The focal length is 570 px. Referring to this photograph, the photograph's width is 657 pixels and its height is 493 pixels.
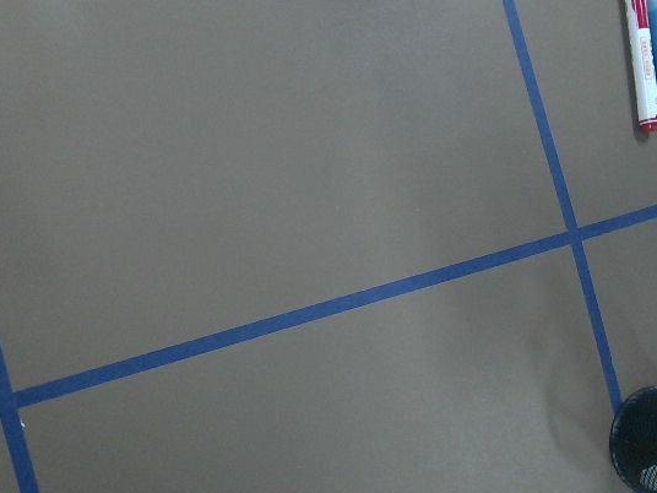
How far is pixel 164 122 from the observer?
365 millimetres

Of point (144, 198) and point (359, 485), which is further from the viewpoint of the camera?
point (359, 485)

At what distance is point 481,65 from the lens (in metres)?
0.421

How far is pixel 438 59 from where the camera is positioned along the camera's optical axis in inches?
16.24

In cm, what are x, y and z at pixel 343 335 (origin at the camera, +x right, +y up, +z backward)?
(1.0, -6.0, -38.6)

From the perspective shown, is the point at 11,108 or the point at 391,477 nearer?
the point at 11,108

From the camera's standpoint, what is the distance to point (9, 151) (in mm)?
343

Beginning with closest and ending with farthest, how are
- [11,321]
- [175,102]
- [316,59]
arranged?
[11,321] → [175,102] → [316,59]

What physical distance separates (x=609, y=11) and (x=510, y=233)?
0.204 meters

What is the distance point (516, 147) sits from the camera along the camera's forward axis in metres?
0.424

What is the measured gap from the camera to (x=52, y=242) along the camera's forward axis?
34.7 cm

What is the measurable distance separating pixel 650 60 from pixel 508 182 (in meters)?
0.156

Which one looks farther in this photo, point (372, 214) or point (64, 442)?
point (372, 214)

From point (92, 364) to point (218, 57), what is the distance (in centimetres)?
21.1

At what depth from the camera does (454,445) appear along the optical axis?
401 millimetres

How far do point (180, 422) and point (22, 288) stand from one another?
0.125m

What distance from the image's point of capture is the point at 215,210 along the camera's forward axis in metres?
0.370

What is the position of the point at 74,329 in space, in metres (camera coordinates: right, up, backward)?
(-0.154, -0.050, -0.347)

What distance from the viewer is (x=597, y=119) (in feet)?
1.452

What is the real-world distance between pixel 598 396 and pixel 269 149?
0.307 meters

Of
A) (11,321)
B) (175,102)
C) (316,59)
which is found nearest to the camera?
(11,321)

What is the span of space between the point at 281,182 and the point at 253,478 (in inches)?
7.61

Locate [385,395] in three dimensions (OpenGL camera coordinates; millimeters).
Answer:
(39, -102, -391)
